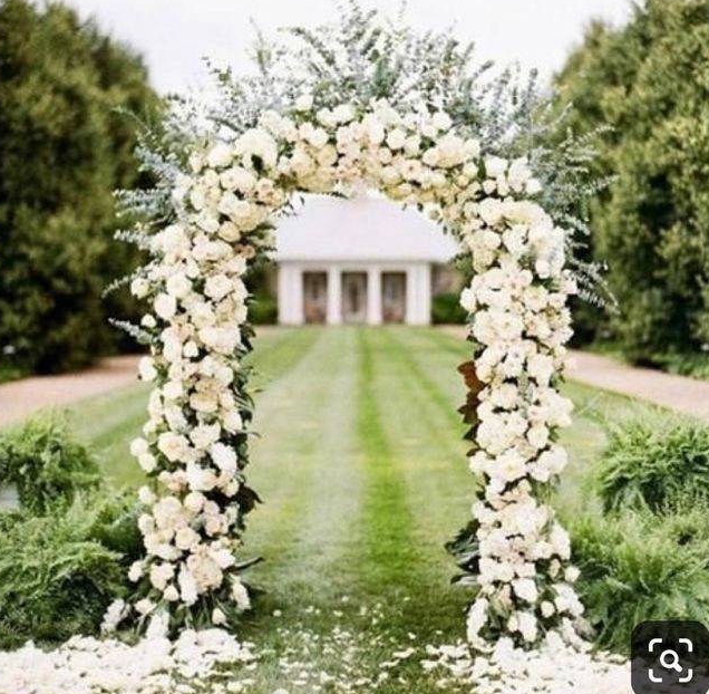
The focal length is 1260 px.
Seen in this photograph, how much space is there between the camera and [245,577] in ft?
24.9

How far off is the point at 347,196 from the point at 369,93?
1.71 feet

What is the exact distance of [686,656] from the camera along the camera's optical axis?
5.86 meters

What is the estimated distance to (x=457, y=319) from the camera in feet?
144

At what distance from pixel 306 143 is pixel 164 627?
8.04 ft

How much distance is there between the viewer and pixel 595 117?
26.8m

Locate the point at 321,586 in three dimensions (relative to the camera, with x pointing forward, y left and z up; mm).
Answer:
(7291, 191, -1385)

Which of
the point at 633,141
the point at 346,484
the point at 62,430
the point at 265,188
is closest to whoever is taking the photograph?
the point at 265,188

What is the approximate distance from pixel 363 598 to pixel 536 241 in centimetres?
232

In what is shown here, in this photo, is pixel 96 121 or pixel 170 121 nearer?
pixel 170 121

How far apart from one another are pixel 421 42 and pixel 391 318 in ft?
133

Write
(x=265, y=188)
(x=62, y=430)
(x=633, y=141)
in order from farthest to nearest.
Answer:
(x=633, y=141) → (x=62, y=430) → (x=265, y=188)

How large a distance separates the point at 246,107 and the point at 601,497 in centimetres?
296

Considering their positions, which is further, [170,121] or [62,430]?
[62,430]

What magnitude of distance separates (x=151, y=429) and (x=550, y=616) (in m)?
2.15

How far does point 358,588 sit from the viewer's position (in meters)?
7.24

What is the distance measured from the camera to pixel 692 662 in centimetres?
579

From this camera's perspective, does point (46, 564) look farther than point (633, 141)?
No

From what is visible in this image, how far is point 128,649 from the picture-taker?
5.99m

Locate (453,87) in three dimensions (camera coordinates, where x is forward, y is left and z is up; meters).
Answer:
(6.21, -0.49, 1.28)

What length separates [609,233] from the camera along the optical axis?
23.1 metres

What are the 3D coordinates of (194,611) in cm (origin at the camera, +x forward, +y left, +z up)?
(633, 80, -133)

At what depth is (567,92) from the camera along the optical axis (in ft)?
89.5
